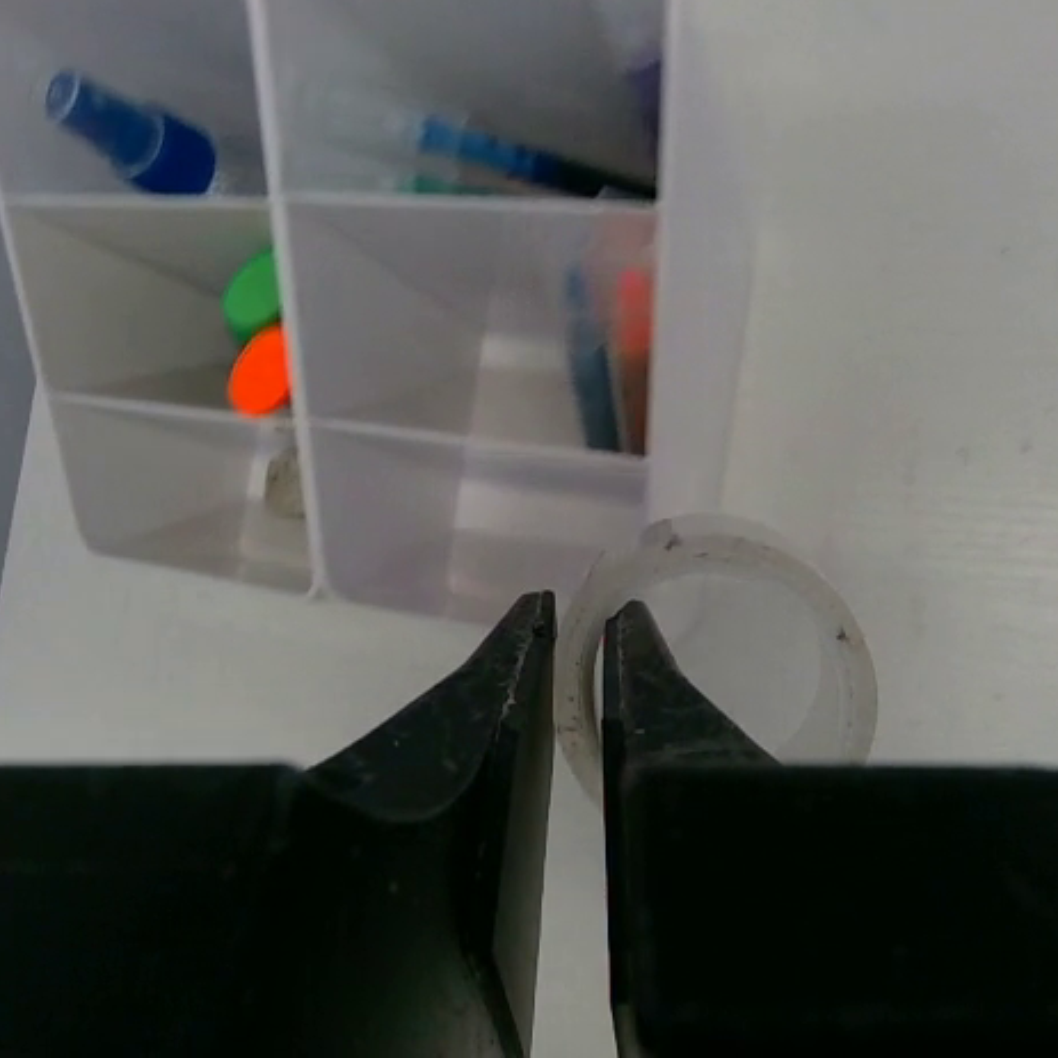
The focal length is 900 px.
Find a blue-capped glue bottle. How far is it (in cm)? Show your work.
Position in the image: (129, 135)
Edge pixels: (113, 167), (146, 104)
Apparent size = sqrt((146 - 113)^2 + (167 - 104)^2) = 71 px
Actual size ≈ 1.8 cm
Depth = focal length * actual size / apparent size = 900 * 1.8 / 71 = 22.8 cm
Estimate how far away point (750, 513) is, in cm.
28.5
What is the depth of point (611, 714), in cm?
9.6
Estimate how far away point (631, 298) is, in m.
0.199
